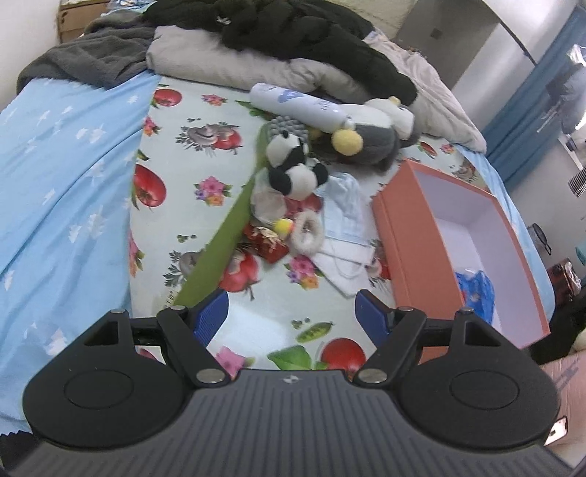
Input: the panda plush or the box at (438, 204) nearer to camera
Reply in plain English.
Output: Between the panda plush and the box at (438, 204), the one that comes first in depth is the panda plush.
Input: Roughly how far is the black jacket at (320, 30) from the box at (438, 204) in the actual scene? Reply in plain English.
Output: In the real scene, the black jacket at (320, 30) and the box at (438, 204) are separated by 52.7 centimeters, point to point.
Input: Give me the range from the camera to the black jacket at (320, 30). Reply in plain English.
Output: The distance between the lens and the black jacket at (320, 30) is 57.9 centimeters.
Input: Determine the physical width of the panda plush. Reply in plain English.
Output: The panda plush is roughly 10.0 centimeters across.
